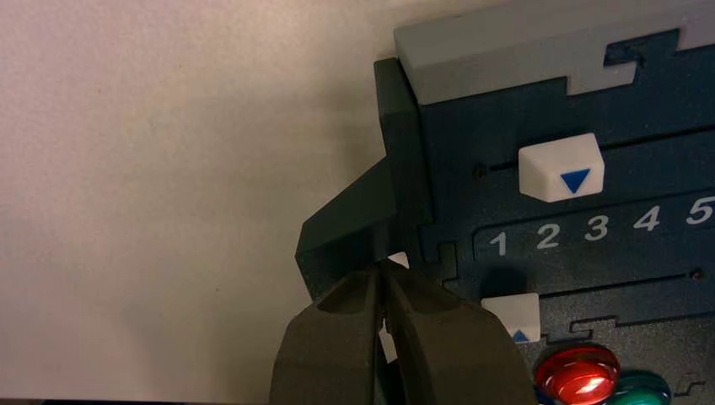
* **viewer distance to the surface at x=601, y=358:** 141 millimetres
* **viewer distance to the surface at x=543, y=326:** 135 millimetres
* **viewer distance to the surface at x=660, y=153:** 94 millimetres
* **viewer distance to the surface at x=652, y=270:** 119 millimetres
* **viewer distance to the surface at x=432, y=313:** 88 millimetres
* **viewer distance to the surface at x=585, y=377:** 140 millimetres
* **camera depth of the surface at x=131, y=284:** 251 millimetres
